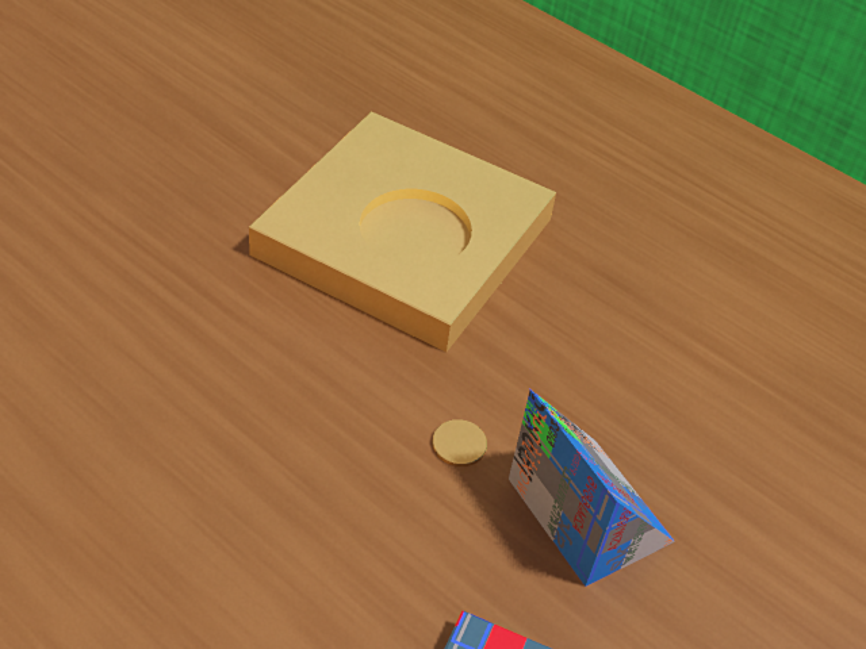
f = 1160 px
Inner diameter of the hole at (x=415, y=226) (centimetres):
4.2
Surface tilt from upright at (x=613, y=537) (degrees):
0
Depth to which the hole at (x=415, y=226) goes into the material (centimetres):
0.5
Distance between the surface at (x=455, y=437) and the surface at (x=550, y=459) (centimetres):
4.7
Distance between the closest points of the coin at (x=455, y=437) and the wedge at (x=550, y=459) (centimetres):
1.1
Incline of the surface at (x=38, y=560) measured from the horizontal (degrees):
0
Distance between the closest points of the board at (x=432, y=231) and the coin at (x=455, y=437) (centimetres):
3.1
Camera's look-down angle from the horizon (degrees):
48
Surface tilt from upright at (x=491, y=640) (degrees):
90
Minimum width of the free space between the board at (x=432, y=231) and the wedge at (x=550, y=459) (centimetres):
5.5
